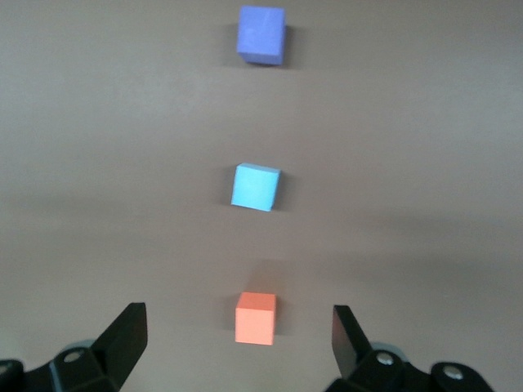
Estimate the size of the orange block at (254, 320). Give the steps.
Real size ≈ 8.3 cm
Opposite edges: (253, 343), (257, 292)
Size in the image = √((257 - 253)² + (343 - 292)²) = 51 px
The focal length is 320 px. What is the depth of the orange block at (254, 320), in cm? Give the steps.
Depth = focal length × real size / size in the image = 320 × 8.3 / 51 = 52.1 cm
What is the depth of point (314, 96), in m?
0.50
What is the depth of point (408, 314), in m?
0.55
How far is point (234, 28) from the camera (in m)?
0.49
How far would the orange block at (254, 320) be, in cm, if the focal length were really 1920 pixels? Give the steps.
Depth = focal length × real size / size in the image = 1920 × 8.3 / 51 = 312.5 cm
